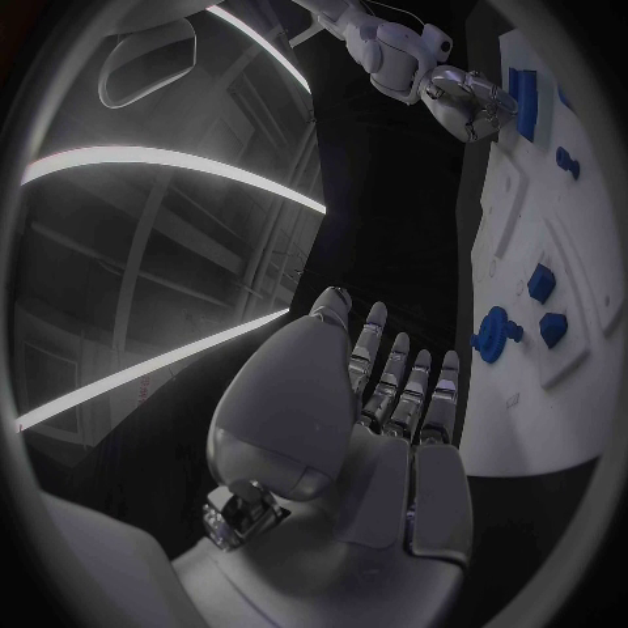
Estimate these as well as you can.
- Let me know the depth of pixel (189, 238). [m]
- 1.79 m
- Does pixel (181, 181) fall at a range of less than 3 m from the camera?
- yes
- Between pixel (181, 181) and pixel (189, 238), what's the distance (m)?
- 0.60 m
